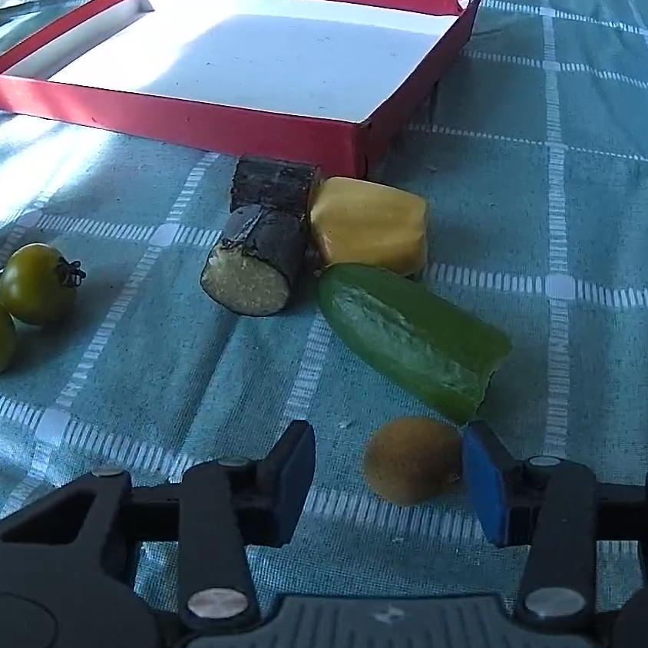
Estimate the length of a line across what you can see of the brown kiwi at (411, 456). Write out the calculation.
Real span ≈ 2.7 cm
Endpoints: (410, 416), (413, 505)
Span in pixels = √((413 − 410)² + (505 − 416)²) = 89 px
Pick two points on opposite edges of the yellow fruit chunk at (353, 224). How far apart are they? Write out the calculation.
Real span ≈ 4.7 cm
Endpoints: (309, 218), (426, 235)
Span in pixels = √((426 − 309)² + (235 − 218)²) = 118 px
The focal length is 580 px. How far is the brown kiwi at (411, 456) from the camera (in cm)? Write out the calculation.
Distance = focal length × real span / span in pixels = 580 × 2.7 / 89 = 17.6 cm
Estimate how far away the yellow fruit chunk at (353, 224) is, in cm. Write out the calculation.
Distance = focal length × real span / span in pixels = 580 × 4.7 / 118 = 23.1 cm
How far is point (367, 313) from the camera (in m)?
0.194
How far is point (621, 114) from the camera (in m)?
0.325
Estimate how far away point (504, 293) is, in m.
0.231
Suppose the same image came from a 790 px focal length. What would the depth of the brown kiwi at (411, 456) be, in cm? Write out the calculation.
Distance = focal length × real span / span in pixels = 790 × 2.7 / 89 = 24.0 cm
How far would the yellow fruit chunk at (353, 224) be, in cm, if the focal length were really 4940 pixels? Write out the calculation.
Distance = focal length × real span / span in pixels = 4940 × 4.7 / 118 = 196.8 cm
